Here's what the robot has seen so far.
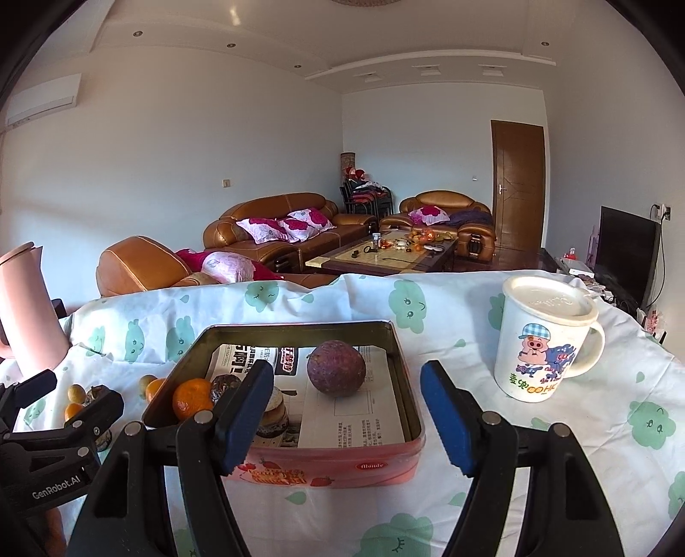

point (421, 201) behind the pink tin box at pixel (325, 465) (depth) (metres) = 3.57
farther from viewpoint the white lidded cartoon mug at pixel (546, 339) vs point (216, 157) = point (216, 157)
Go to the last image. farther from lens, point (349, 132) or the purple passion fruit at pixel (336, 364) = point (349, 132)
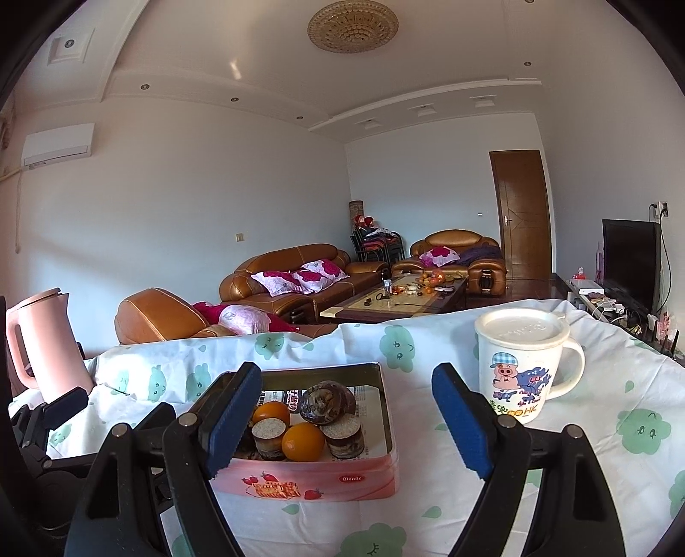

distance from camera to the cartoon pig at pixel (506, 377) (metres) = 0.19
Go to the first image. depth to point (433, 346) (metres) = 0.28
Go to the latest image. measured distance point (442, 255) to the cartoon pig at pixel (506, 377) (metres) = 3.47
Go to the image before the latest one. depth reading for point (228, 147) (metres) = 2.42
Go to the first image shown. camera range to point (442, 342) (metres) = 0.28
